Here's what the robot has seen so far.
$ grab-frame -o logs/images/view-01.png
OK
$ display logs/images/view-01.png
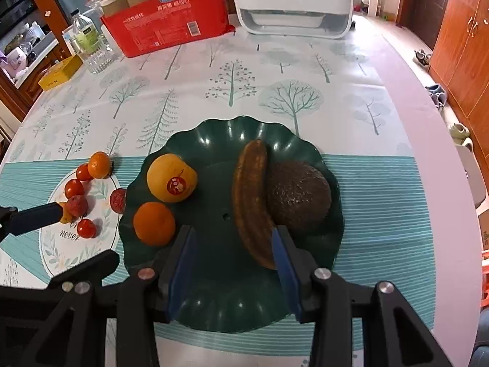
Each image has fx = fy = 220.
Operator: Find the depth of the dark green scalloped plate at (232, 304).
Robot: 181 millimeters
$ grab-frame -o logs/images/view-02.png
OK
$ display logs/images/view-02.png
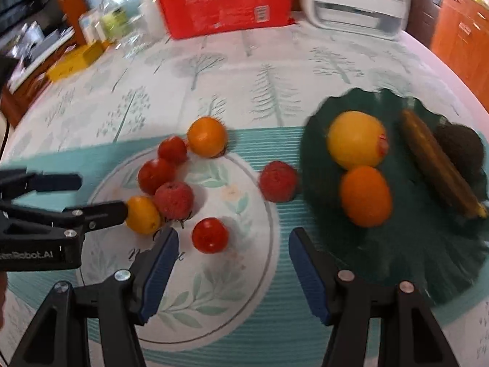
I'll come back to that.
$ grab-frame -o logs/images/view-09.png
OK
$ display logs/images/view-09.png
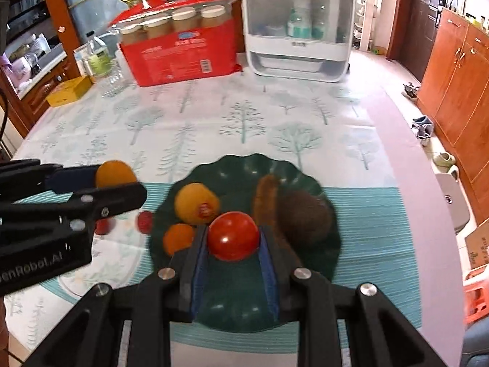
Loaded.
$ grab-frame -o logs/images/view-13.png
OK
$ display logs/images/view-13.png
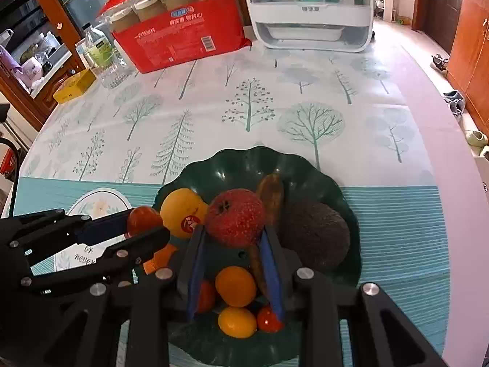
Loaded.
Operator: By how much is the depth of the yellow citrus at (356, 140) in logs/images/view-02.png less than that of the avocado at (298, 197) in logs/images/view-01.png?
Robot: 27 millimeters
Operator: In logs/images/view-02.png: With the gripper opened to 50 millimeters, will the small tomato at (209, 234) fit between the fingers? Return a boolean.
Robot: true
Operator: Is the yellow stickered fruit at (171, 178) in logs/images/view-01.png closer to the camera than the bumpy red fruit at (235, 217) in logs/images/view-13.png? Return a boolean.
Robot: false
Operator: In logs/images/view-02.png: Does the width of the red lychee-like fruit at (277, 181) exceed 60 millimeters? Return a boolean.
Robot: false
